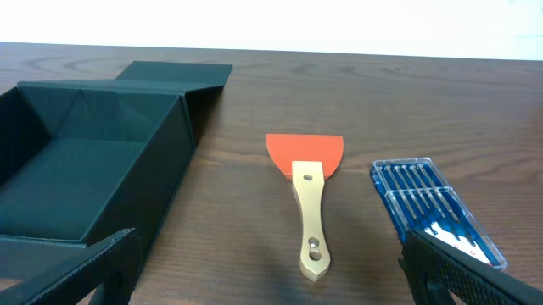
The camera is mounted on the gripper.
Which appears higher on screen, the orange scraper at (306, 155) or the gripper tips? In the camera image, the orange scraper at (306, 155) appears higher than the gripper tips.
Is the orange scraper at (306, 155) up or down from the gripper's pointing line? The gripper should go down.
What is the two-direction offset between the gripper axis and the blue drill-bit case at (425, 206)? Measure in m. You'd move 0.155 m right and 0.092 m down.
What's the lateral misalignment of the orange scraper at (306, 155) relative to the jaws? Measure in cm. About 4.3 cm right, I think.
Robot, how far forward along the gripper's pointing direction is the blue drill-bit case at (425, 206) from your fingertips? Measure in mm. Still 155 mm.
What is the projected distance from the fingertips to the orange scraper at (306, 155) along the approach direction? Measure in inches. That'd be 8.7 in.
